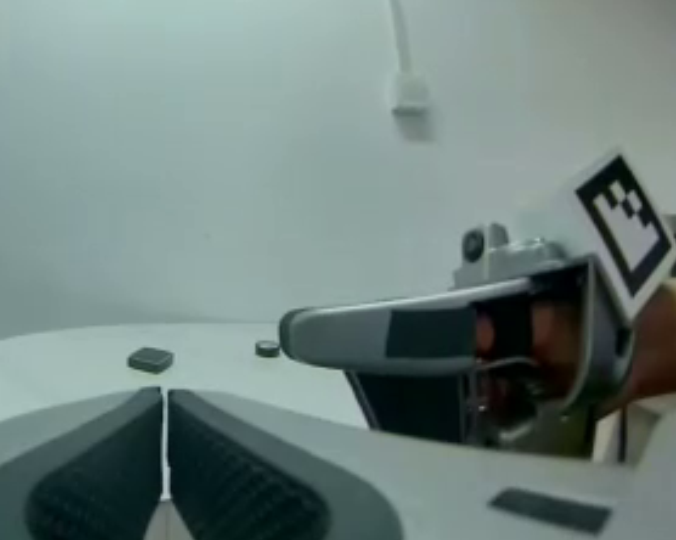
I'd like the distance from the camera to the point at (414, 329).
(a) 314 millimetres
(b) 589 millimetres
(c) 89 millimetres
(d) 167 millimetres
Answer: d
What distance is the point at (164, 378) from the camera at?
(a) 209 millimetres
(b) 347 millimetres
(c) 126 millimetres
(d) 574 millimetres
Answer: d
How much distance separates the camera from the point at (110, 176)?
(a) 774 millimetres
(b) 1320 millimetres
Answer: a
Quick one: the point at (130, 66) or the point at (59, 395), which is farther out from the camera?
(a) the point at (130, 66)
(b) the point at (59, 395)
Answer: a
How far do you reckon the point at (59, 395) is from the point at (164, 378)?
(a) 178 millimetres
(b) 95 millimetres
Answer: a
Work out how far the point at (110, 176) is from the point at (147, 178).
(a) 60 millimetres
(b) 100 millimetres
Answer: b
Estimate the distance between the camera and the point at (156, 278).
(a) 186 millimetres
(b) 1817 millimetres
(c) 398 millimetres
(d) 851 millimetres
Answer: d
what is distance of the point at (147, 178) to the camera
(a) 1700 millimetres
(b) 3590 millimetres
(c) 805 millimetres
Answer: c
